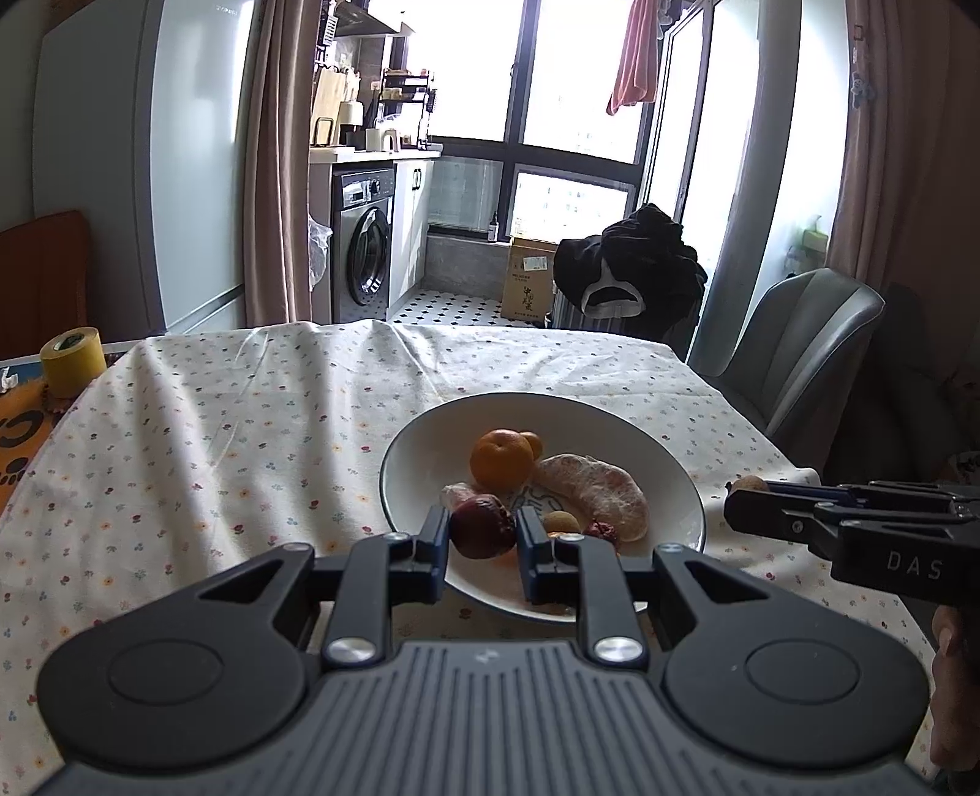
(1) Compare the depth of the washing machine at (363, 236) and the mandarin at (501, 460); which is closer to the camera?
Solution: mandarin
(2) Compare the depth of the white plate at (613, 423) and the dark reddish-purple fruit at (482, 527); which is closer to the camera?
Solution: dark reddish-purple fruit
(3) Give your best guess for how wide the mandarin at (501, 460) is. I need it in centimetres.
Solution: 4
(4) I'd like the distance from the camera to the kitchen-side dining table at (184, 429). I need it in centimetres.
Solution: 31
